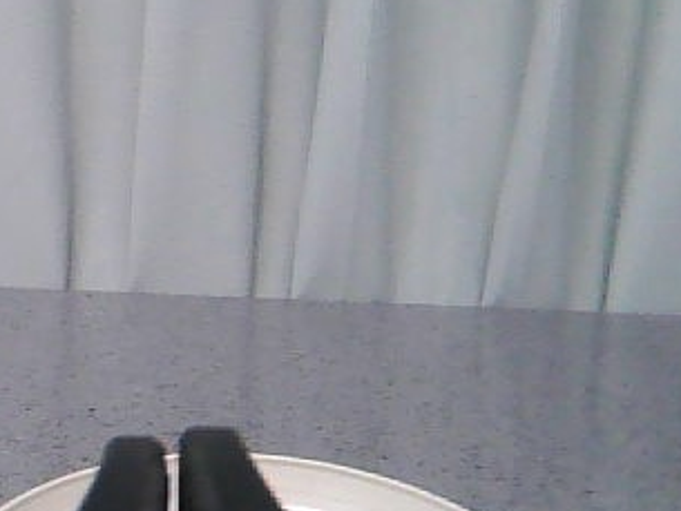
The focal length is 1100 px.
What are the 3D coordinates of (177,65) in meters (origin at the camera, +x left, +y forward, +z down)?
(0.107, 0.726, -0.126)

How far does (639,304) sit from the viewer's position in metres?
0.810

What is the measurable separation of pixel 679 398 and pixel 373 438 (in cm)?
18.7

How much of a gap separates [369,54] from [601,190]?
19.0cm

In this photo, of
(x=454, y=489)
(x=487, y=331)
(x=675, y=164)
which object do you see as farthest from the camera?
(x=675, y=164)

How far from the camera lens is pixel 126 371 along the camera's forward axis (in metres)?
0.606

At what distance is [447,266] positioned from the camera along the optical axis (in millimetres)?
792

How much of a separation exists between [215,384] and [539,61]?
31.4 cm

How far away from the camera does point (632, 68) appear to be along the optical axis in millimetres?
776

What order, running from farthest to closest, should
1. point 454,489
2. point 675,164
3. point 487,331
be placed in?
point 675,164
point 487,331
point 454,489

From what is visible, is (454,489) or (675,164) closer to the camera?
(454,489)

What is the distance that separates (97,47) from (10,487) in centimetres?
37.0

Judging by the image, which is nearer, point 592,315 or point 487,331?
point 487,331

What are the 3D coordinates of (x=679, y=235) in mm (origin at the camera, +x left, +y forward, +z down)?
(-225, 796, -14)

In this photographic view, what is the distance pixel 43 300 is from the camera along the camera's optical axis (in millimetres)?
724

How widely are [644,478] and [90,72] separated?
17.01 inches

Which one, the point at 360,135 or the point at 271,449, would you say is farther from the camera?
the point at 360,135

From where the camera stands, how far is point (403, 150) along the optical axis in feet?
2.534

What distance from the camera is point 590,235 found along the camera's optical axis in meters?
0.799

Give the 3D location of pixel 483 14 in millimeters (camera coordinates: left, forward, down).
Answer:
(-93, 754, -160)

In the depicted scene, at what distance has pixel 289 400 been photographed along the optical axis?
0.586m

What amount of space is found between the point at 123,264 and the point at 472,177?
0.247 m

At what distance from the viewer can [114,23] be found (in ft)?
2.396
